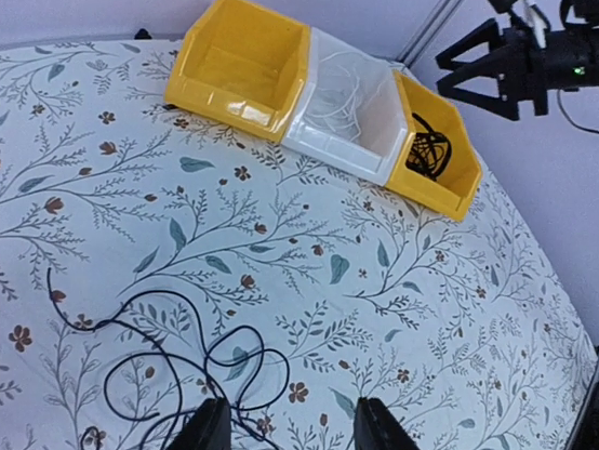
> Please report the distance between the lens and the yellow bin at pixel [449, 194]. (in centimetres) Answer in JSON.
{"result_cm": 40.9}
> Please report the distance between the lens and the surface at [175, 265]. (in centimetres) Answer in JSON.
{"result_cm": 26.4}
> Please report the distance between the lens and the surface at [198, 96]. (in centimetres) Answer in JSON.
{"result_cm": 31.6}
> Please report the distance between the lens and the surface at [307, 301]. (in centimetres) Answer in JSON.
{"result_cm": 29.9}
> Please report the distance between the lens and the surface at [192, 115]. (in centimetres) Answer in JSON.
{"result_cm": 35.5}
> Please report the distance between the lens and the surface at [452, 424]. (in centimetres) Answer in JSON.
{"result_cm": 29.2}
